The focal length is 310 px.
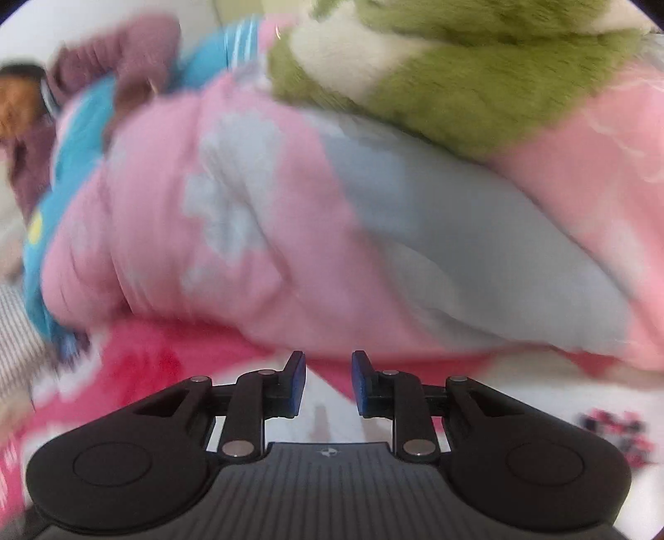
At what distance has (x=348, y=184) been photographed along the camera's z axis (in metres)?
0.14

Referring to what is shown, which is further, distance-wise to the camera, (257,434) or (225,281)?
(225,281)

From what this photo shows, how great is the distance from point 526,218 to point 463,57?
0.07 m

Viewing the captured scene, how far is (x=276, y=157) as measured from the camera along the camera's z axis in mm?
150

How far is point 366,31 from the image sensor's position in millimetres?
107

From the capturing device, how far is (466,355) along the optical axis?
0.572 ft

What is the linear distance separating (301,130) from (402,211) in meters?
0.07

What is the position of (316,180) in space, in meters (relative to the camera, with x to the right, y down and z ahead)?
(-0.006, -0.050, 0.144)

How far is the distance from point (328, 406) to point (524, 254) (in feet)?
0.45

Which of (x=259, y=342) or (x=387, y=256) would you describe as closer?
(x=387, y=256)

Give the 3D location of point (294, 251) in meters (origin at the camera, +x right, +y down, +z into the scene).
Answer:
(-0.018, -0.017, 0.167)

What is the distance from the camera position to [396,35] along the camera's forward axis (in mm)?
100

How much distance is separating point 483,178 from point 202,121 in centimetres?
17.4

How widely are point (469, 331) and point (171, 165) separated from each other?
21.7cm

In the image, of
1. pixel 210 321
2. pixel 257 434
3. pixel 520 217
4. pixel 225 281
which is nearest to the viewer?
pixel 257 434

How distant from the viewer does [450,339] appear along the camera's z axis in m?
0.17

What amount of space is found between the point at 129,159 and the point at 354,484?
0.25 meters

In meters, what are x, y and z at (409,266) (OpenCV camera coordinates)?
(0.038, -0.008, 0.144)

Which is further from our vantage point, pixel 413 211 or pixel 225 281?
pixel 225 281

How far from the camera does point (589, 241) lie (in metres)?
0.10

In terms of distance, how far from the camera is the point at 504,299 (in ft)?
0.45

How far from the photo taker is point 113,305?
0.32m

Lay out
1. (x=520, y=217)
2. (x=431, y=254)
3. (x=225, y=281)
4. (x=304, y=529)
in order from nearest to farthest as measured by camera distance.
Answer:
(x=304, y=529) → (x=520, y=217) → (x=431, y=254) → (x=225, y=281)
